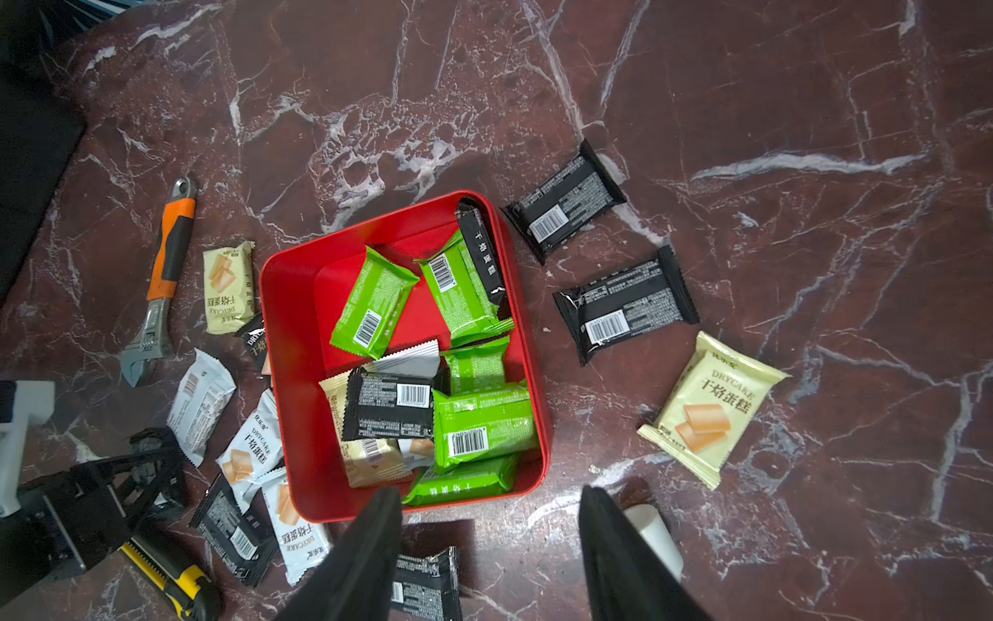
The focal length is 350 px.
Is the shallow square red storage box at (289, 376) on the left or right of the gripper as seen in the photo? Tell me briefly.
That's left.
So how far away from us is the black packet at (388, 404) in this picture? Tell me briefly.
It's roughly 26.2 centimeters from the lens.
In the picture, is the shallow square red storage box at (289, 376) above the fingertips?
Yes.
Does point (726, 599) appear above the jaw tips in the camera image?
No.
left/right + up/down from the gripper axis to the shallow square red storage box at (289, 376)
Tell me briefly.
You'd move 15.4 centimeters to the left and 7.8 centimeters down.
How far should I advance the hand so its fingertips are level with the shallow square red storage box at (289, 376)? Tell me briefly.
Estimated 15.3 centimeters.
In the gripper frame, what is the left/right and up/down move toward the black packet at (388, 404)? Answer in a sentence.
It's 7.6 centimeters to the left and 9.1 centimeters down in the gripper's frame.
